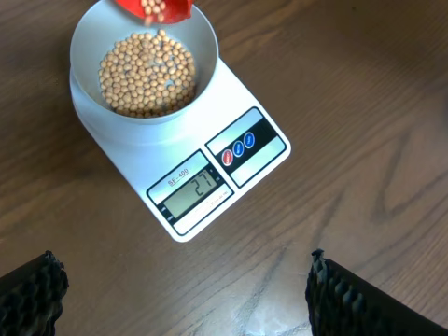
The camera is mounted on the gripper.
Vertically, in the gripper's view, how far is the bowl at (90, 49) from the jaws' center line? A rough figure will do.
Up 2 inches
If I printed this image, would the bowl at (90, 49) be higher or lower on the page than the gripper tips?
Higher
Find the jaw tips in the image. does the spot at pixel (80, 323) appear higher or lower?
Lower
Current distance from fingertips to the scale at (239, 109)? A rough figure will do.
9 inches
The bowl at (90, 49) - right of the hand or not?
No
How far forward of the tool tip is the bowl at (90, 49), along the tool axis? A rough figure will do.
8 inches
